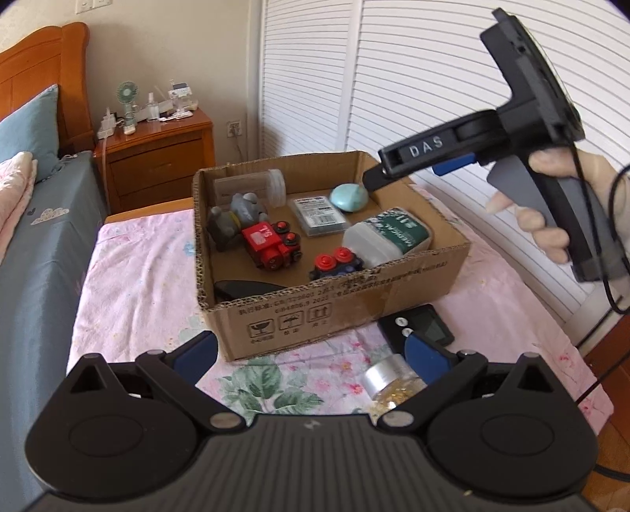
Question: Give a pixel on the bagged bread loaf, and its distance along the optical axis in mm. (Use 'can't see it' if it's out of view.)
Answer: can't see it

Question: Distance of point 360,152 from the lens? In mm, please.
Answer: roughly 427 mm

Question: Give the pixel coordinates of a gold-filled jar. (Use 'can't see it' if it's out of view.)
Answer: 388,380

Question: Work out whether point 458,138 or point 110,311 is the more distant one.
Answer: point 110,311

